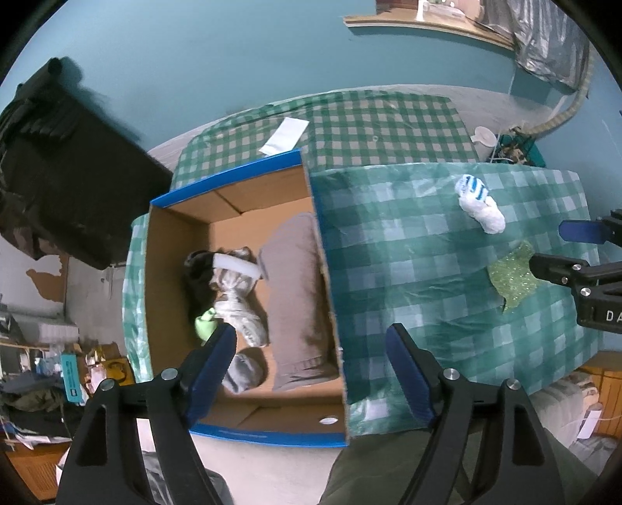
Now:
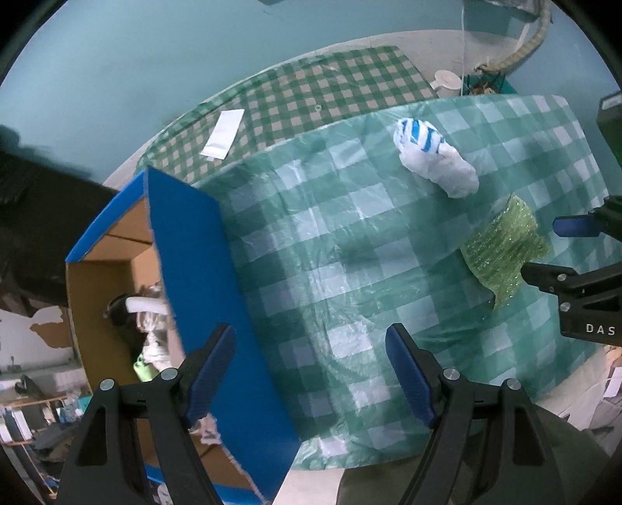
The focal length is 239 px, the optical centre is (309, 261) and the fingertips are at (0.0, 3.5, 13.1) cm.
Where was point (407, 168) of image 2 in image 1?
[461, 208]
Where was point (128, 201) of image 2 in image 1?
[264, 169]
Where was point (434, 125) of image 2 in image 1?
[483, 183]
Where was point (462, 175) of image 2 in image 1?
[495, 220]
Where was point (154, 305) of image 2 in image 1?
[241, 265]
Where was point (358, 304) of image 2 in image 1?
[418, 292]
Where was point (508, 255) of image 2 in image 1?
[517, 277]
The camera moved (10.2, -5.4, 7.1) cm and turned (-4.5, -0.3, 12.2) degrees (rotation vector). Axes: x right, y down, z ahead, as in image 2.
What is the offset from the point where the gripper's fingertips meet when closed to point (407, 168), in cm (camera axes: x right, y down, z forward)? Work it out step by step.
In image 1: (461, 208)
Lens distortion: too large to triangulate
Depth ~ 21.6 cm
Right of the camera ~ 10.0 cm
Down from the camera ~ -9.5 cm
Offset = (right, down, depth) - fingertips = (10.0, -9.5, 21.6) - (0.0, 3.5, 13.1) = (10.0, -13.0, 8.5) cm
Would closing now pinch that exact spot? no
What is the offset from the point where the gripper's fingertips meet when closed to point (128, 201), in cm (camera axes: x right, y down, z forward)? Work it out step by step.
In image 1: (264, 169)
Lens distortion: too large to triangulate
Depth ~ 17.9 cm
Right of the camera ~ -17.8 cm
Down from the camera ~ -5.9 cm
Offset = (right, down, depth) - fingertips = (-17.8, -5.9, 17.9) - (0.0, 3.5, 13.1) = (-17.8, -9.4, 4.8) cm
Would closing now pinch that exact spot? no
